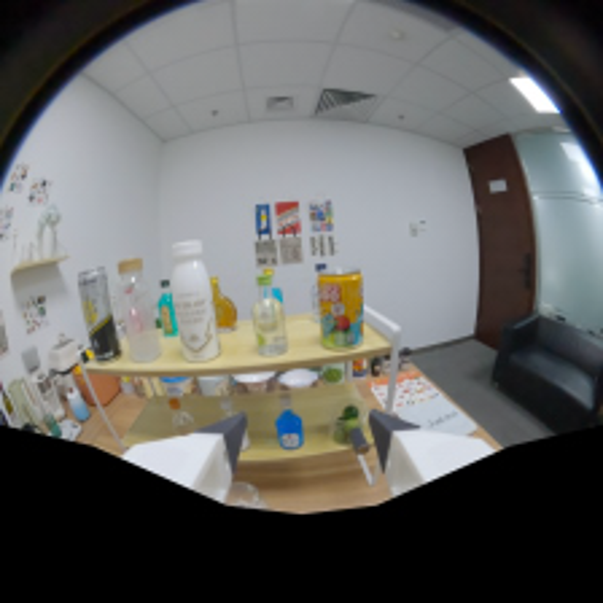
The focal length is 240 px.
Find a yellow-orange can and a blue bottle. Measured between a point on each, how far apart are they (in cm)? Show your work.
Yellow-orange can: at (340, 289), depth ≈ 26.1 cm
Blue bottle: at (289, 426), depth ≈ 30.8 cm
Gap in the image plane ≈ 20.4 cm
Depth gap = 30.8 − 26.1 = 4.7 cm
Straight-line distance = √(gap in the image plane² + depth gap²) = √(20.4² + 4.7²) = 20.9 cm
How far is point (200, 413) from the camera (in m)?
0.411
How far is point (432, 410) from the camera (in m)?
0.530
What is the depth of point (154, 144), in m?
1.504
